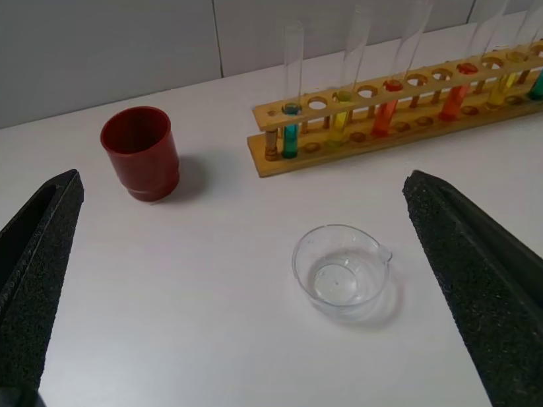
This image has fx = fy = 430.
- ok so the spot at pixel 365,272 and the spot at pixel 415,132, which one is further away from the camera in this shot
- the spot at pixel 415,132
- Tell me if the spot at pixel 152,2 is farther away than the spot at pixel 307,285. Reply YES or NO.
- YES
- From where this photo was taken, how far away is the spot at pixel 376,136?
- 0.550 m
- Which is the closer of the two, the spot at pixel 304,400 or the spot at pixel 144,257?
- the spot at pixel 304,400
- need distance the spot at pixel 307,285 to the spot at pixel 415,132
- 0.246 m
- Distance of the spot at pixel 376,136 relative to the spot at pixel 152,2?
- 0.336 m
